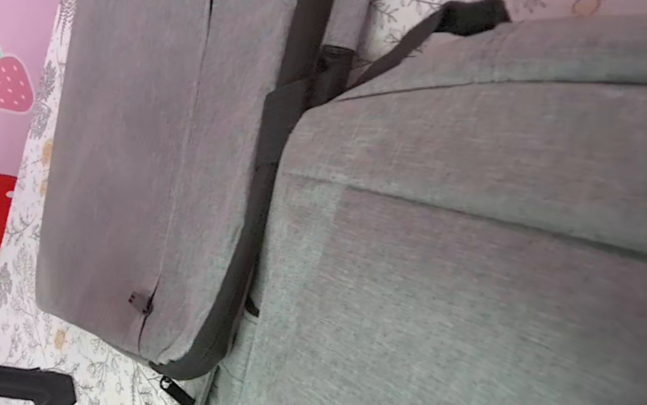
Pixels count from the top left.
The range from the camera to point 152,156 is 0.32 m.
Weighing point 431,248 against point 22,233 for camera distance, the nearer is point 431,248.
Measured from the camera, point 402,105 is 0.20 m away.
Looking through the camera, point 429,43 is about 0.22 m away.
